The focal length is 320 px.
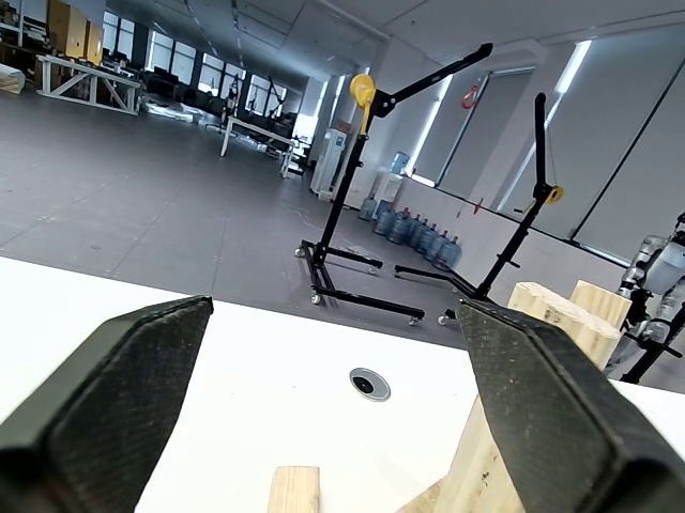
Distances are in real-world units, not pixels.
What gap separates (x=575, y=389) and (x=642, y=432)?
1.1cm

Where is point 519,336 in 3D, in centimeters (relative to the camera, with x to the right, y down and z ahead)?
(3.9, 1.2, 7.1)

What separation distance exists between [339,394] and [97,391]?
0.342 meters

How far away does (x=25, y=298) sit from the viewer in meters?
0.330

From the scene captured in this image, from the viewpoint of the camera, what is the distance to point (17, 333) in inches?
11.53

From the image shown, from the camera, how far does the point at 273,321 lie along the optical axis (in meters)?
0.461

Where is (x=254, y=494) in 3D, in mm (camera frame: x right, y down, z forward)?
(-66, 161, 244)

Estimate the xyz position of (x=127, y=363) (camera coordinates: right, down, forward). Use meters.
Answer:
(-0.042, 0.016, 0.064)

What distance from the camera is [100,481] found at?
5.9cm

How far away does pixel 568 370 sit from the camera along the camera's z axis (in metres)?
0.061

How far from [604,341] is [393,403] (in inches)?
11.71

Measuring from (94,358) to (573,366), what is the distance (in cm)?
9.0

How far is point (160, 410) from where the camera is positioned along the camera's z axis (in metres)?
0.074

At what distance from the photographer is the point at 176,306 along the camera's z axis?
8.2 cm

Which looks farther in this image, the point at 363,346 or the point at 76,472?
the point at 363,346

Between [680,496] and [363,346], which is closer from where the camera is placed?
[680,496]

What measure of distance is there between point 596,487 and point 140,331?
89mm

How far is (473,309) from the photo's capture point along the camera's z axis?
0.300 ft

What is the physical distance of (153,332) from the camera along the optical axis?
72 mm
